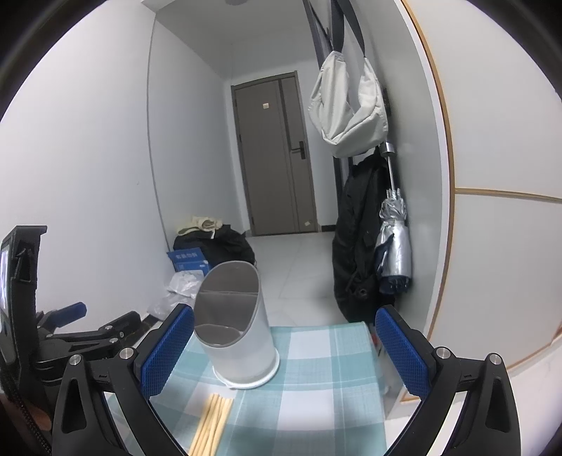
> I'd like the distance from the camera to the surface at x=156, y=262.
I'd say 1.22 metres.
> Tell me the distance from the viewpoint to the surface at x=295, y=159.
Depth: 2.37 metres.
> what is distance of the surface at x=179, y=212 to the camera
Depth: 1.49 metres.
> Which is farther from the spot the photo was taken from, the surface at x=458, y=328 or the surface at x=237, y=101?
Probably the surface at x=237, y=101.
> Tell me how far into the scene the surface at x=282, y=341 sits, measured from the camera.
I'd estimate 0.39 metres.
